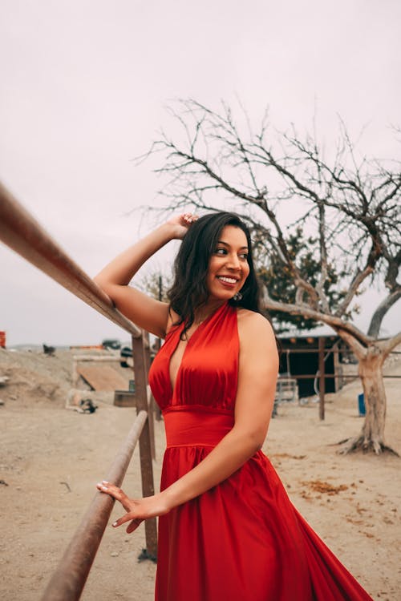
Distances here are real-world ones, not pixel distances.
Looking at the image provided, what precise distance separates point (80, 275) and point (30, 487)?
348 cm

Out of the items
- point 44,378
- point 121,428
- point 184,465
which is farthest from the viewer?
point 44,378

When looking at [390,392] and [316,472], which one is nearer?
[316,472]

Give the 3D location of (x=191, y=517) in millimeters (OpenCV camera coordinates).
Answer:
(-25, 594, 1292)

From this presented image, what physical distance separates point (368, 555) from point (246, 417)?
257 cm

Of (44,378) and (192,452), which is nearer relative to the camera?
(192,452)

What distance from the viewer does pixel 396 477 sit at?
530cm

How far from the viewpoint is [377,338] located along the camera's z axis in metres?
6.71

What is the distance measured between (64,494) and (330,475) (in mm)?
3150

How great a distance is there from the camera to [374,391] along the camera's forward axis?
6617 mm

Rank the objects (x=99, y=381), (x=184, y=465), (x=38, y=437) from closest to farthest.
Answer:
(x=184, y=465)
(x=38, y=437)
(x=99, y=381)

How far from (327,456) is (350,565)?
3.74 m

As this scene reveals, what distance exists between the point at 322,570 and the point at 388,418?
9790mm

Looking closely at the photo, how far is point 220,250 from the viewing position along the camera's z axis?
5.26 ft

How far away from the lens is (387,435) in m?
8.42

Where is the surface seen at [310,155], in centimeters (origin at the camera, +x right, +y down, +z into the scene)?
(156, -206, 669)

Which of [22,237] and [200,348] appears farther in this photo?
[200,348]

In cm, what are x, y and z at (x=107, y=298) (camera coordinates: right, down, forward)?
(-28, -1, 142)

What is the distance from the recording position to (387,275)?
693 centimetres

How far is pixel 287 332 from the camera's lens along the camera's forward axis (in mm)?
20984

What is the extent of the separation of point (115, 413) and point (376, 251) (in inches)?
197

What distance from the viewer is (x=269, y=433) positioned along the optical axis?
884 cm

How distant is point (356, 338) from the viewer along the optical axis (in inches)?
264
